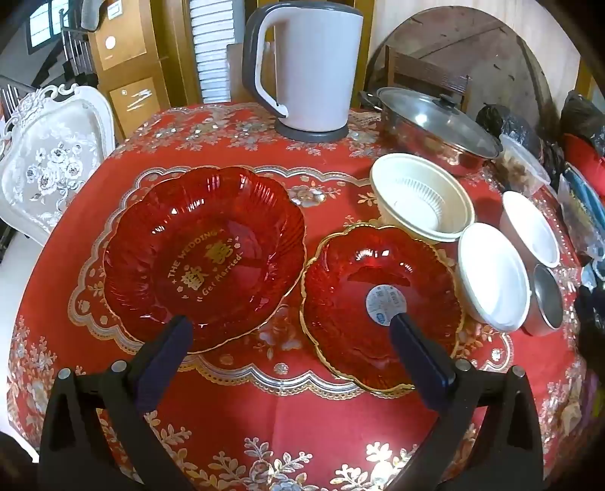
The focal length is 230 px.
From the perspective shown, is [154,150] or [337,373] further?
[154,150]

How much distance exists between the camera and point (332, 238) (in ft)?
0.726

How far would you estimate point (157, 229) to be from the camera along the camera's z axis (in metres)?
0.235

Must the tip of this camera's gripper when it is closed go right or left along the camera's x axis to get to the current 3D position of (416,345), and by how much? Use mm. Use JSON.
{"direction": "right", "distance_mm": 51}

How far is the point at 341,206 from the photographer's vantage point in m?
0.284

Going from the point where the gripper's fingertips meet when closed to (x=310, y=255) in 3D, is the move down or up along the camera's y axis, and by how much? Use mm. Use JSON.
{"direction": "up", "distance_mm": 27}

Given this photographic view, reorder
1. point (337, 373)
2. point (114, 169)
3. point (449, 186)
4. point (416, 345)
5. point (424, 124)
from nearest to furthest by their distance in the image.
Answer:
point (416, 345), point (337, 373), point (449, 186), point (114, 169), point (424, 124)

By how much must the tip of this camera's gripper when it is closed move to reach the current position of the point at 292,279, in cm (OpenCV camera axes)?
(0.1, -1.0, 5.3)

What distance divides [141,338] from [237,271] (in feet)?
0.381

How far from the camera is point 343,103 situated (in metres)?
0.332

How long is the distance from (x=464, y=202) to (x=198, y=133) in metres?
0.472

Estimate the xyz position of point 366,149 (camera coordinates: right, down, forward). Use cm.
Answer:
(13.1, -17.2, 36.7)

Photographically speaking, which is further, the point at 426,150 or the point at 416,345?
the point at 426,150

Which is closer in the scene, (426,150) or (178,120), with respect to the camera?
(426,150)

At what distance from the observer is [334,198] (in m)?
0.292

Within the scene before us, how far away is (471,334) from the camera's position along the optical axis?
0.188m

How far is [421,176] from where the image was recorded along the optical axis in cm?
29.0

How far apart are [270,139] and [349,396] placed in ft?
1.281

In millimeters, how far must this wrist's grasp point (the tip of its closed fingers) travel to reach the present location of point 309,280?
71

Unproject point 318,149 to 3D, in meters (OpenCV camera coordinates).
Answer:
(0.046, -0.161, 0.359)

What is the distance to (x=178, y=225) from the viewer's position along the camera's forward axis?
0.813ft

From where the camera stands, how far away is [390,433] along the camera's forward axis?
142 mm

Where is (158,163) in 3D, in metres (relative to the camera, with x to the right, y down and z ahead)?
(-0.235, -0.148, 0.345)

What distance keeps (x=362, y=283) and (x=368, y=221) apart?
0.281 feet

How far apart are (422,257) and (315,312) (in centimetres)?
13.2

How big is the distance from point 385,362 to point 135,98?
48.68 inches

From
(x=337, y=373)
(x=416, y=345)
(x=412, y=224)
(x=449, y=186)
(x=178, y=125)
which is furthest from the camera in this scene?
(x=178, y=125)
